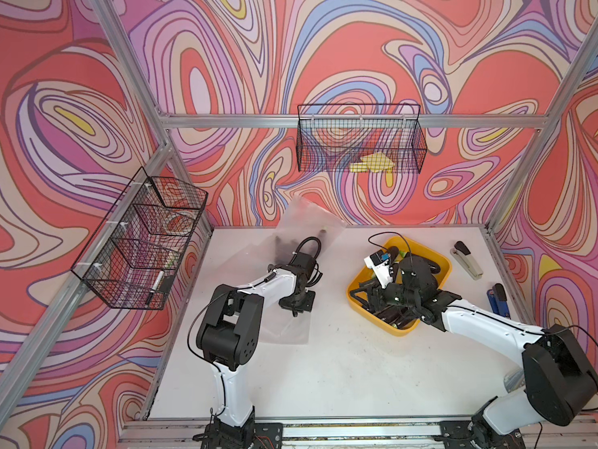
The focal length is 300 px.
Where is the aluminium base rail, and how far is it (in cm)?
(139, 442), 75.8 cm
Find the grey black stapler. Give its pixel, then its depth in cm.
(459, 252), 109.7 cm
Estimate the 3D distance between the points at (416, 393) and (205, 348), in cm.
59.3
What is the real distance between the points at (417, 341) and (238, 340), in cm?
58.9
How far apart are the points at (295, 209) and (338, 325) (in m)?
0.498
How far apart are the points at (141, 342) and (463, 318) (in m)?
0.863
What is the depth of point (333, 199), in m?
1.172
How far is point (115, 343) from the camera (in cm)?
74.9
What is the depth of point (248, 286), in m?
0.578
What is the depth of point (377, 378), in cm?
85.1
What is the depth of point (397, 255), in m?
1.109
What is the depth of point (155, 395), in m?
0.829
